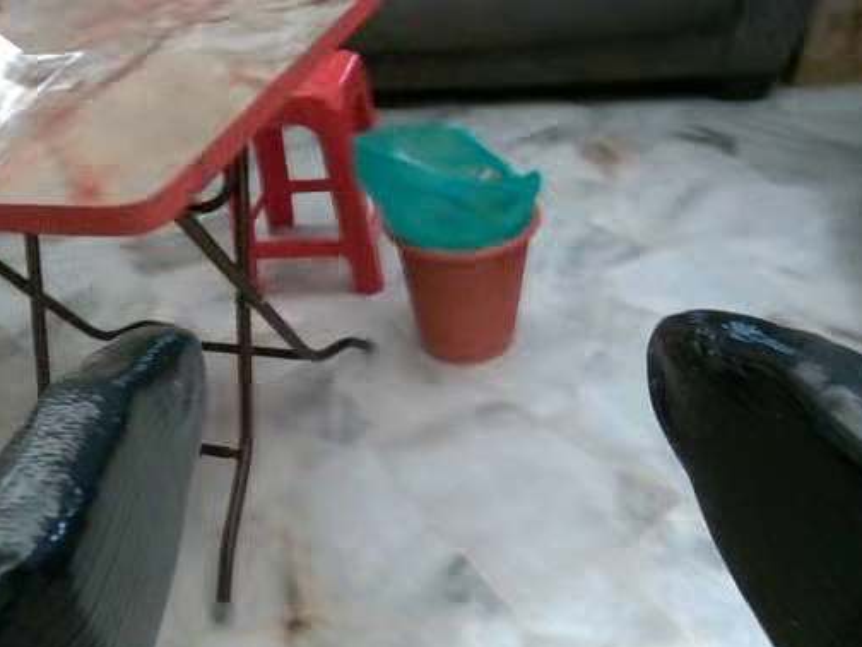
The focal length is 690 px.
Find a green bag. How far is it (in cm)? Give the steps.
Location: (425, 175)
Endpoints: (363, 186), (539, 186)
Apparent span = 539 - 363 = 176 px
Real span ≈ 31.0 cm
Distance = focal length × real span / apparent span = 690 × 31.0 / 176 = 121.5 cm
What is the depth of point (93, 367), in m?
0.076
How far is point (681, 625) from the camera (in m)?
0.898
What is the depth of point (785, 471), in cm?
7.0
